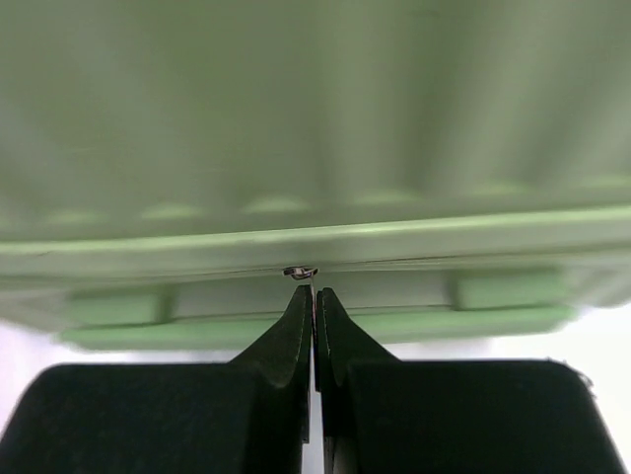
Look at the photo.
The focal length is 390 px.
1. camera to the luggage at column 315, row 118 distance pls
10.2 cm
2. Measure how far the point at column 361, row 235 and the luggage at column 315, row 118 are from each other.
5.0 cm
3. For the point at column 266, row 97 and the point at column 336, row 203, whose distance to the camera is larger?
the point at column 336, row 203
4. Report the point-to-point distance between the point at column 336, row 203 and the point at column 266, row 97.
4.4 cm
5. What's the z-distance of the point at column 259, row 203 from the camera?
12.9 cm
6. What's the straight distance from the point at column 259, row 203 over to the point at column 456, row 175?
6.4 cm
7. Estimate the true distance between the point at column 380, row 114 and the point at column 327, row 59.
2.1 cm
